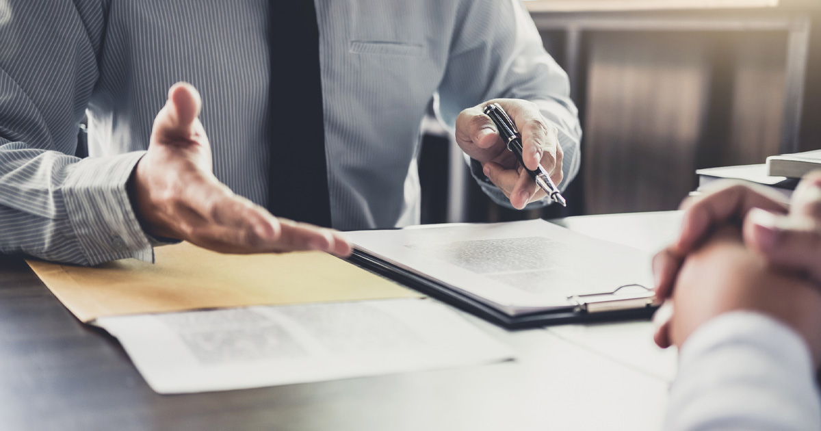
does the manila envelope exceed 460 mm in distance from the camera
Yes
Kindly provide the distance between the manila envelope near (210, 282) and the black ballpoint pen near (518, 149).
About 410 mm
which of the black ballpoint pen near (518, 149) and the metal clip on clipboard near (614, 299) does the camera see from farther away
The black ballpoint pen
Estimate how far from the lens the clipboard near (492, 315) is.
About 921 mm
Check which of point (750, 345) and point (327, 15) is farther from the camera.
Point (327, 15)
Which is farther away in this picture, point (463, 42) or point (10, 60)?
Point (463, 42)
Work out how far the metal clip on clipboard near (614, 299) is from the clipboard near (492, 315).
About 112 mm
